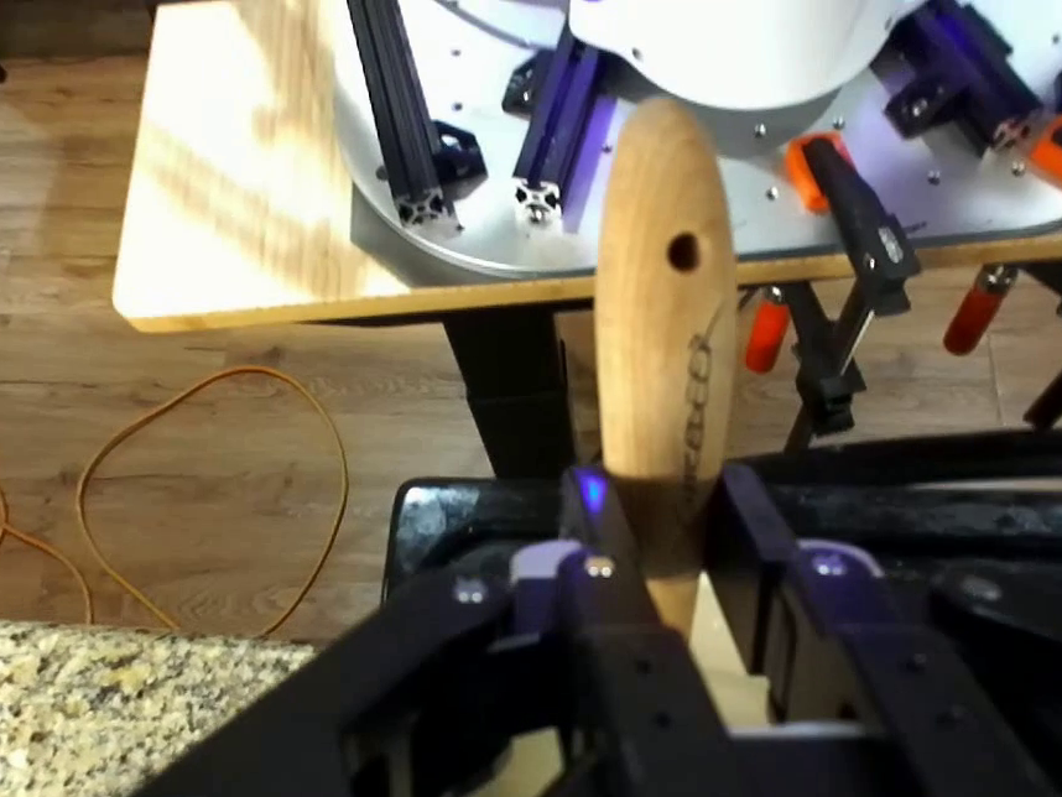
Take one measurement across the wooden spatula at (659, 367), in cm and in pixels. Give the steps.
Actual size ~ 2.4 cm
Endpoints: (598, 367), (735, 367)
Size in pixels = 735 - 598 = 137 px
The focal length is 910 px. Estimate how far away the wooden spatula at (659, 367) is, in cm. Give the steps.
Distance = focal length * actual size / size in pixels = 910 * 2.4 / 137 = 15.9 cm
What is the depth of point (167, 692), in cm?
43.9
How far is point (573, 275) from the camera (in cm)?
46.4
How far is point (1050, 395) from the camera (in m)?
0.59
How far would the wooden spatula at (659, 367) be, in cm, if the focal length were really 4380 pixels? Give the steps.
Distance = focal length * actual size / size in pixels = 4380 * 2.4 / 137 = 76.7 cm
